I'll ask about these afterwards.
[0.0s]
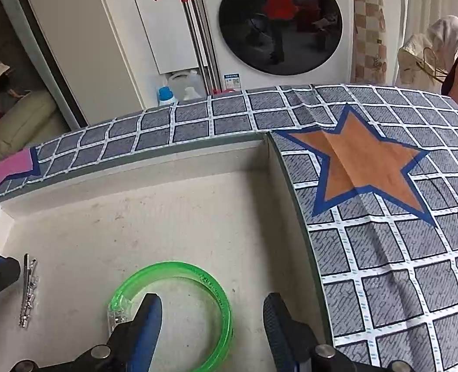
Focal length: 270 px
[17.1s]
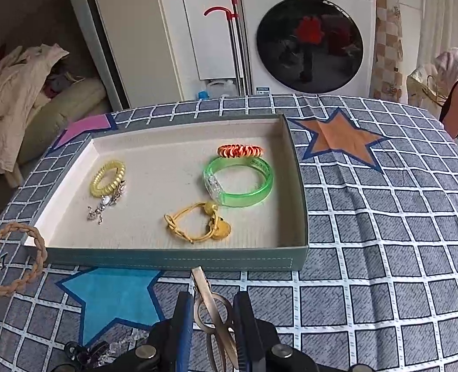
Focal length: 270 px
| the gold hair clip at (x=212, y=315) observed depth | 11.4cm |
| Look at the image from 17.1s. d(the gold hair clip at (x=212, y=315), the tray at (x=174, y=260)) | 10.3cm |
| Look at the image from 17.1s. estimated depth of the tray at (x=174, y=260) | 21.0cm |
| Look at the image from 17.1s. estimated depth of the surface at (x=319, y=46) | 107.1cm |
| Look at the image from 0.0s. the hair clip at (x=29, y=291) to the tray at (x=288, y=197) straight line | 20.8cm |
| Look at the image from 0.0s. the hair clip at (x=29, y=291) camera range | 15.7cm |
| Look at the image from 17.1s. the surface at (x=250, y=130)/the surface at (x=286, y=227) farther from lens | The surface at (x=250, y=130) |
